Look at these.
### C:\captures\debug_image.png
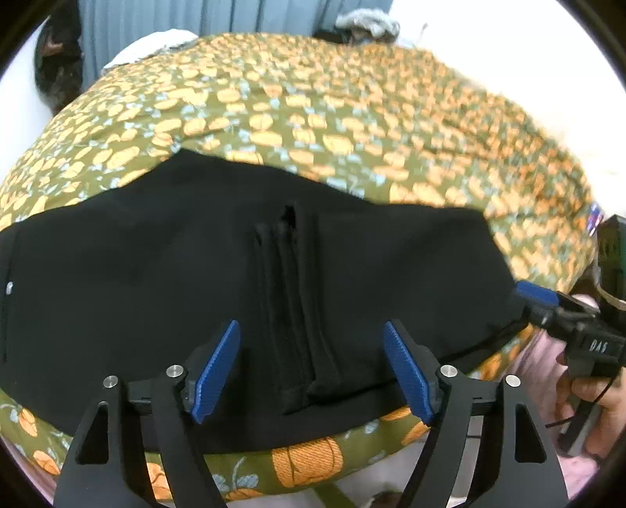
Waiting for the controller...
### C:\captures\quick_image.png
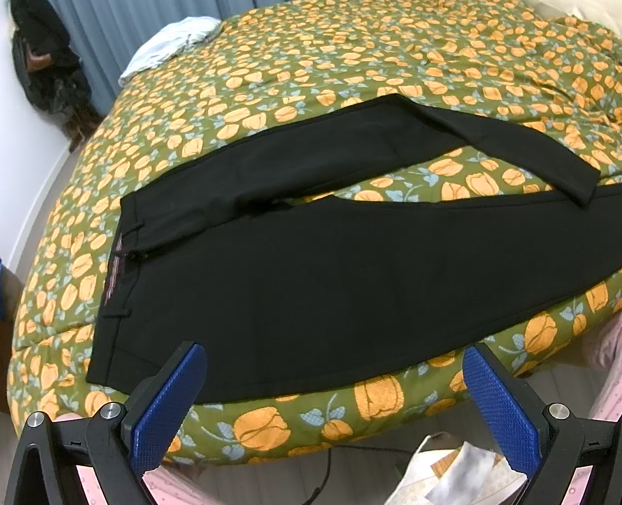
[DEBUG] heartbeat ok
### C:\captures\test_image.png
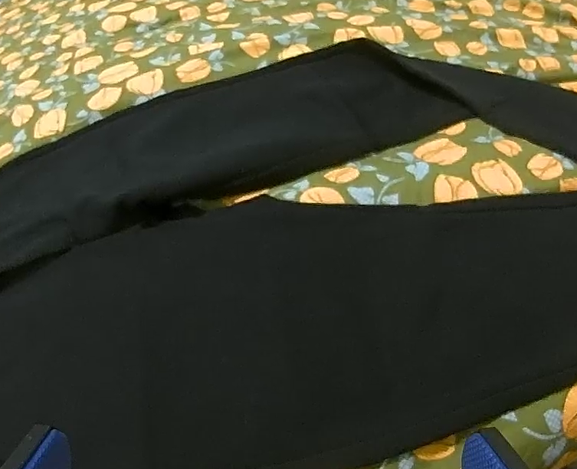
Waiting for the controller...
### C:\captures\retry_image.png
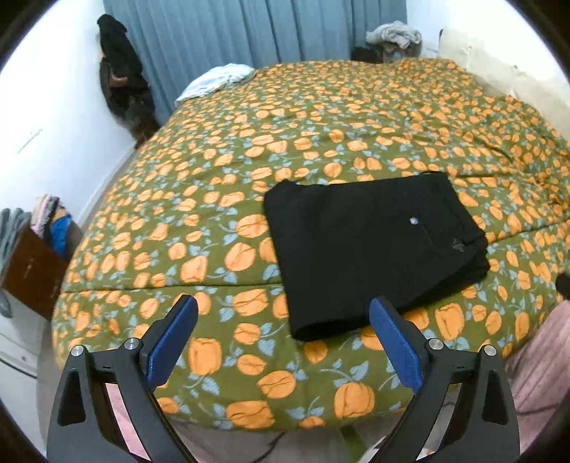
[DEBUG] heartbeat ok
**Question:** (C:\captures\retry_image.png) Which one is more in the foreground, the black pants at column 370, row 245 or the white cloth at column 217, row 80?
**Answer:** black pants

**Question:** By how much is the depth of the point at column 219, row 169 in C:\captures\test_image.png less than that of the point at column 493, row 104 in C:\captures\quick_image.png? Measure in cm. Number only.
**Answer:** 9.1

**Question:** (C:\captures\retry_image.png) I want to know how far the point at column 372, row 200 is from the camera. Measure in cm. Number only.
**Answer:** 30.8

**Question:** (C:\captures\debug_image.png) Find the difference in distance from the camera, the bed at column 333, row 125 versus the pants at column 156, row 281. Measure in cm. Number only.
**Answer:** 21.8

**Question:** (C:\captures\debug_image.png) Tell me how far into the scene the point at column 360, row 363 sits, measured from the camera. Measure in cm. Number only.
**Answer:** 14.7

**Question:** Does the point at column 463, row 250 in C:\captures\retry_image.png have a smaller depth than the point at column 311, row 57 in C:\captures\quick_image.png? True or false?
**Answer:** True.

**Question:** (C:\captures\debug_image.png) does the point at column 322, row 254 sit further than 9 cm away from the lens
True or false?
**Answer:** True.

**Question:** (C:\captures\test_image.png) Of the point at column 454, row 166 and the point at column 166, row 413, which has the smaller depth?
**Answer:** point at column 166, row 413

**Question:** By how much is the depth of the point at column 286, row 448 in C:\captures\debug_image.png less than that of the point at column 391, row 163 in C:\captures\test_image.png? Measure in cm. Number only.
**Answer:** 31.0

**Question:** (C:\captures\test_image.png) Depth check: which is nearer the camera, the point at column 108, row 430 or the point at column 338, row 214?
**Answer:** point at column 108, row 430

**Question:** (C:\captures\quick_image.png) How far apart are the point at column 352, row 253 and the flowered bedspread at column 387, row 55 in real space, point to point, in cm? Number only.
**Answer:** 68.0

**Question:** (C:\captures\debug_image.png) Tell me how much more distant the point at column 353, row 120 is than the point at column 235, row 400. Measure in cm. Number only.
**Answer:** 26.8

